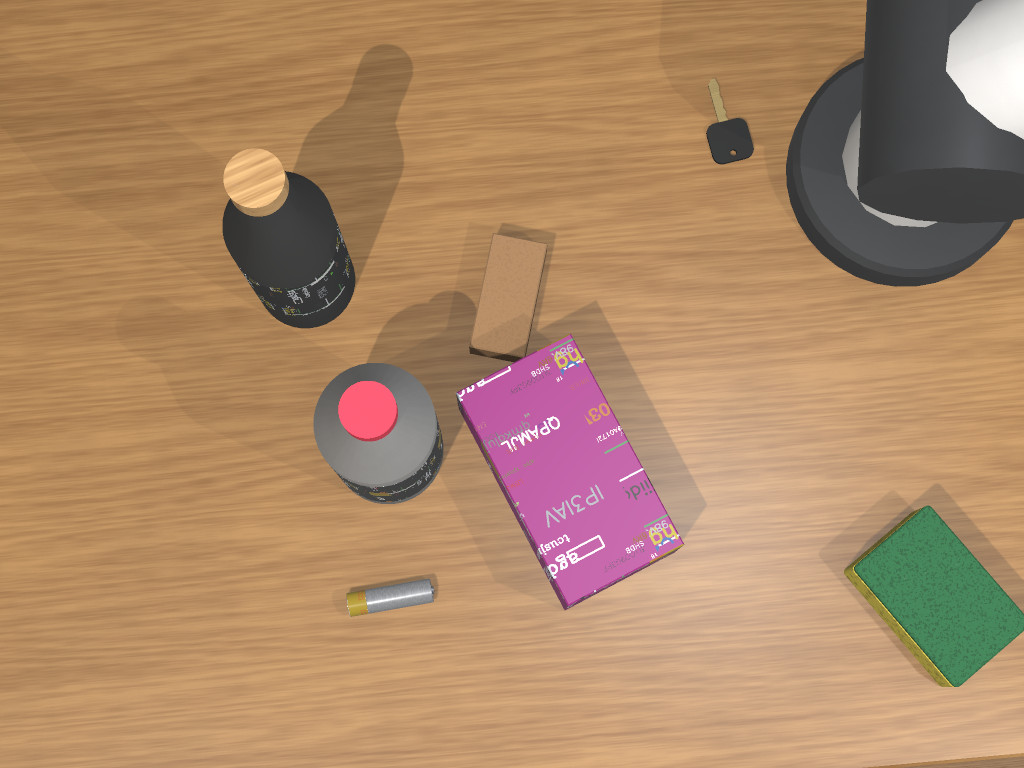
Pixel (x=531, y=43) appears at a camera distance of 1152mm.
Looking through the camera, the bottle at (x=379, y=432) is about 947mm away.
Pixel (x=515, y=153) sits 1141mm from the camera.
